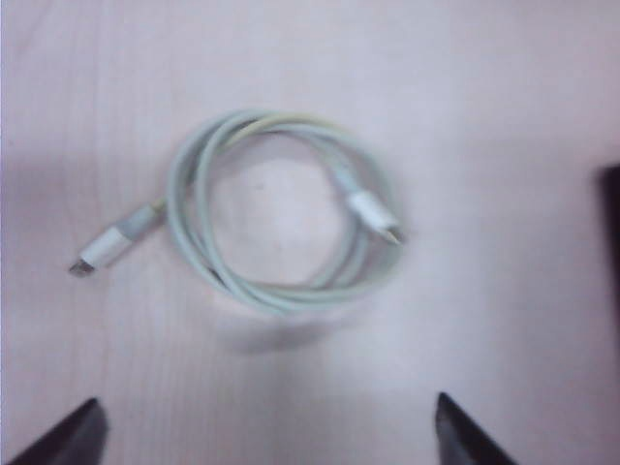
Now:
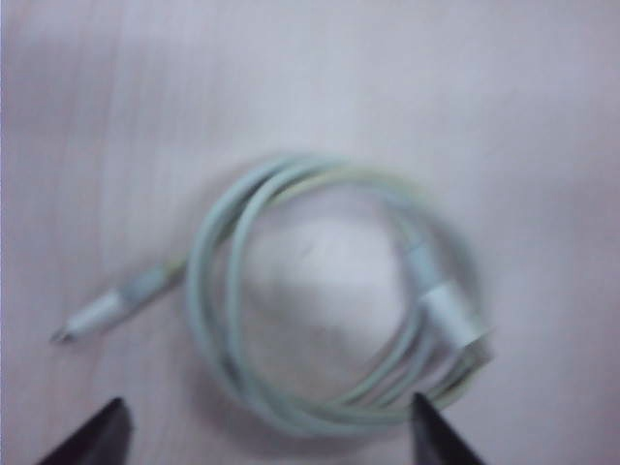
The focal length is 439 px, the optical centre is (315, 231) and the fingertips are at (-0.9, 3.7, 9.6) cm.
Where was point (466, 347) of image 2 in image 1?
[386, 231]
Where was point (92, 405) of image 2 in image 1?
[106, 327]
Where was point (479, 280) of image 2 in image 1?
[388, 185]
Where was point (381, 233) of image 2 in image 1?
[314, 169]
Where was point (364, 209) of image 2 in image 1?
[297, 152]
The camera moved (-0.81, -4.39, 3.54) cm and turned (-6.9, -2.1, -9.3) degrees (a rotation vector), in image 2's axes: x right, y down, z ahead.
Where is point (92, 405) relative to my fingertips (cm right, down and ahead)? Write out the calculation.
In image 1: (106, 327)
Lens distortion: small
Corrected for the turn = (106, 327) rotated by (6.9, 2.1, 9.3) degrees = (120, 239)
Shift in y = 239 − 405 = -166 px
Pixels from centre = 239 − 231 = 8 px
Depth = (focal length × move down − pixels from centre × move ahead) ÷ shift = (439 × (-4.39) − 8 × 3.54) ÷ (-166) = (-1927.21 − 28.32) ÷ (-166) = -1955.53 ÷ (-166) = 11.8 cm
Right of the camera = (x − centre x) × depth ÷ focal length = (92 − 315) × 11.8 ÷ 439 = -6.0 cm
Down from the camera = (y − centre y) × depth ÷ focal length = (405 − 231) × 11.8 ÷ 439 = 4.7 cm
Offset = (right, down, depth) − fingertips = (-6.0, 4.7, 11.8) − (-0.9, 3.7, 9.6) = (-5.1, 1.0, 2.2) cm
If I closed now, would that point be between the fingertips? no
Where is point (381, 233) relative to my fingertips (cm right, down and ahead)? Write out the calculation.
In image 1: (314, 169)
Lens distortion: small
Corrected for the turn = (314, 169) rotated by (6.9, 2.1, 9.3) degrees = (345, 116)
Shift in y = 116 − 233 = -117 px
Pixels from centre = 116 − 231 = -115 px
Depth = (focal length × move down − pixels from centre × move ahead) ÷ shift = (439 × (-4.39) − (-115) × 3.54) ÷ (-117) = (-1927.21 − (-407.1)) ÷ (-117) = -1520.11 ÷ (-117) = 13.0 cm
Right of the camera = (x − centre x) × depth ÷ focal length = (381 − 315) × 13.0 ÷ 439 = 2.0 cm
Down from the camera = (y − centre y) × depth ÷ focal length = (233 − 231) × 13.0 ÷ 439 = 0.1 cm
Offset = (right, down, depth) − fingertips = (2.0, 0.1, 13.0) − (-0.9, 3.7, 9.6) = (2.9, -3.6, 3.4) cm
If I closed now, would that point be between the fingertips? no
